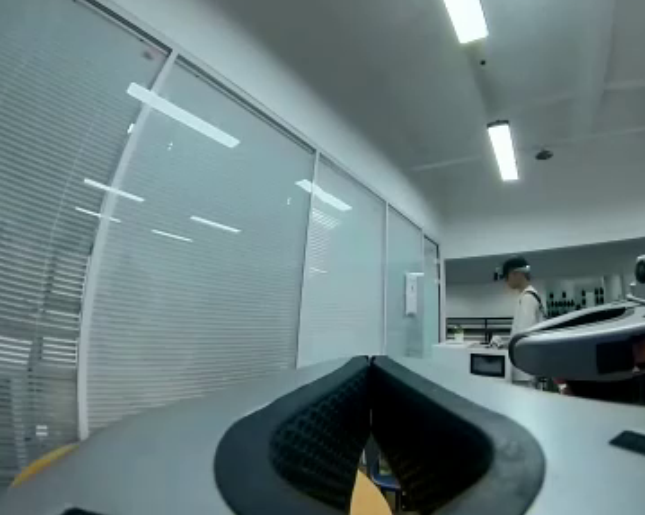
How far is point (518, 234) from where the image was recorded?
3.571 meters

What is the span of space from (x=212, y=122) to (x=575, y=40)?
338.8 centimetres

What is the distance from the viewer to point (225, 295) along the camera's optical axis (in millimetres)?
1372

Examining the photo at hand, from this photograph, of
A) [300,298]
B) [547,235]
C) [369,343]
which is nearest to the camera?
[300,298]

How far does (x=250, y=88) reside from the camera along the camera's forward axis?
1491mm

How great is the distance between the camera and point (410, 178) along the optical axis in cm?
336.5

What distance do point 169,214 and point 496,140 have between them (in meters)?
2.763

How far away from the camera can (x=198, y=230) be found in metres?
1.281

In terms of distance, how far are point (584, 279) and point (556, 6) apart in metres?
4.833

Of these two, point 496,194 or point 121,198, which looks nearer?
point 121,198

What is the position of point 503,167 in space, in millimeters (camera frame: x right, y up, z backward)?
(2103, 1034, -2618)

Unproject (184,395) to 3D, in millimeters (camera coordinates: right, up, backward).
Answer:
(-641, -634, -1155)

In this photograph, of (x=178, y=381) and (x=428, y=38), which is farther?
(x=428, y=38)

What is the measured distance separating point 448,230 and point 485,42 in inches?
115.38

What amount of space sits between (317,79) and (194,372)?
2230 mm

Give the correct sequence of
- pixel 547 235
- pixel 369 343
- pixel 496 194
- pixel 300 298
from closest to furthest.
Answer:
pixel 300 298, pixel 369 343, pixel 547 235, pixel 496 194

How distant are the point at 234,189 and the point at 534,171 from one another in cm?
445.6

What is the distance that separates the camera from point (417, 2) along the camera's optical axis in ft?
5.341

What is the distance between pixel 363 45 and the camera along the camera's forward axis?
2127 mm

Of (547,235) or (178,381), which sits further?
(547,235)

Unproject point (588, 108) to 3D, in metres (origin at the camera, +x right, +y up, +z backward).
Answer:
(3.351, 1.871, -2.149)

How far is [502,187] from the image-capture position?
3.721m

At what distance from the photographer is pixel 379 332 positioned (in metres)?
2.497
